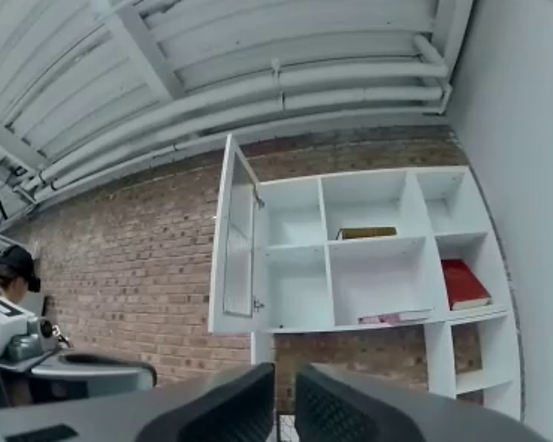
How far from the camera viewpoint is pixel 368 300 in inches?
36.29

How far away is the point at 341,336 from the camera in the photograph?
3.032 feet

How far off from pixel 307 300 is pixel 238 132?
1167 millimetres

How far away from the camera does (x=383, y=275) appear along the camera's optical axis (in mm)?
958

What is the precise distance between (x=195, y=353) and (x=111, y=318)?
714mm

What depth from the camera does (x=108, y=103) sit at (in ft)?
5.211

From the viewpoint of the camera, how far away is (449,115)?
1350mm

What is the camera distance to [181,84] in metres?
1.539

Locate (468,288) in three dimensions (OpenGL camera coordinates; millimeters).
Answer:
(757, -242, -692)

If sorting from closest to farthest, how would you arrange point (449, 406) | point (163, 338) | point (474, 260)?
point (449, 406) → point (474, 260) → point (163, 338)

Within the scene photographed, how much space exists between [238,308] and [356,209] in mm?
783

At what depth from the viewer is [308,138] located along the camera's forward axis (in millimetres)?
1534

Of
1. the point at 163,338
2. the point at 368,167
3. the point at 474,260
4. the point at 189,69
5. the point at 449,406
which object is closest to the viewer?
the point at 449,406

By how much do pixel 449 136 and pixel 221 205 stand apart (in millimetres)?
1603

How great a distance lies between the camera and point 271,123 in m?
1.452

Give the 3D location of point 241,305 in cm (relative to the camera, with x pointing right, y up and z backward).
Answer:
(-11.0, -25.7, -65.4)

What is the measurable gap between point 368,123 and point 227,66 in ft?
3.451

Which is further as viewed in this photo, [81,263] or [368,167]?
[81,263]

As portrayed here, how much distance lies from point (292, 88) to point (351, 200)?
2.646 ft

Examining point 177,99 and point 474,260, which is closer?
point 474,260

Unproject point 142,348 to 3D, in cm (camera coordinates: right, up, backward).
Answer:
(-81.1, -73.3, -110.0)

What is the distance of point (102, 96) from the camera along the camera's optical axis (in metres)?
1.516

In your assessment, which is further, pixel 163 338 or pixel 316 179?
pixel 163 338
